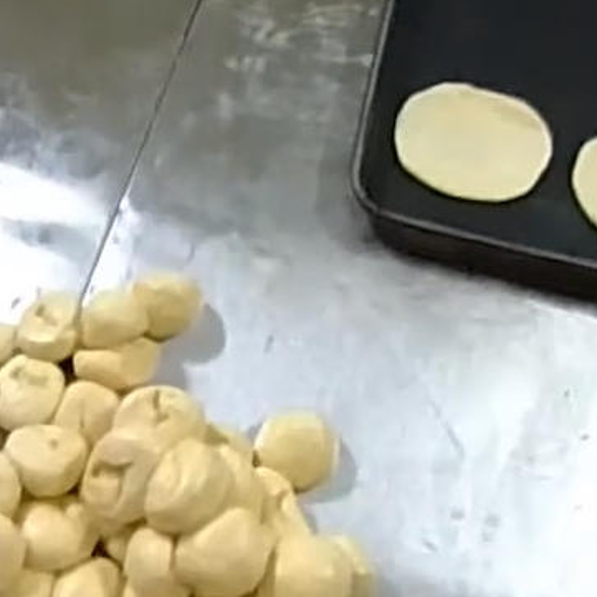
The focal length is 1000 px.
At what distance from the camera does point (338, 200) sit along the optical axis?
743 millimetres

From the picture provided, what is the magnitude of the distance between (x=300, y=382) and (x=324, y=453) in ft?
0.19

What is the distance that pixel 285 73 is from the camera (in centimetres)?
79.6

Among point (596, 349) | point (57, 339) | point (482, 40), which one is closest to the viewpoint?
point (57, 339)

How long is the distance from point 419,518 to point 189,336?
188 mm

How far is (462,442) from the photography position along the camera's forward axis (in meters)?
0.67

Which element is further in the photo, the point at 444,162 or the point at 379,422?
the point at 444,162

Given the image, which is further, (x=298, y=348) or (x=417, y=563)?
(x=298, y=348)

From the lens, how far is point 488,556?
2.083 ft

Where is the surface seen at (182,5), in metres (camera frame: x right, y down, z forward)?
(-0.097, -0.246, 0.821)

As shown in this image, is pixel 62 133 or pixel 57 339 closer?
pixel 57 339

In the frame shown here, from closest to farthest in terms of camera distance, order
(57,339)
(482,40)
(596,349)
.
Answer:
(57,339) → (596,349) → (482,40)

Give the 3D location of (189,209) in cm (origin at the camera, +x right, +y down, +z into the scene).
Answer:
(-8.0, -6.6, 73.1)

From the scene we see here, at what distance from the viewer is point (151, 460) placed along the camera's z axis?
578mm

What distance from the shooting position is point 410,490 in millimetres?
648

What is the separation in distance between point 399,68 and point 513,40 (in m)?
0.18

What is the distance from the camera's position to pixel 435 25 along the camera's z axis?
0.91 metres

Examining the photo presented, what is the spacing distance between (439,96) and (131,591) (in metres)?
0.45

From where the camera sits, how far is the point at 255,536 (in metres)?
0.58

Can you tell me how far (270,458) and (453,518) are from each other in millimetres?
119

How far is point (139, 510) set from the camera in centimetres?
57.7

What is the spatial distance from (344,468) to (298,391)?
0.06 m

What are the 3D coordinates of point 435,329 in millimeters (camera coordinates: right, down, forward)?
(94, 21, 704)
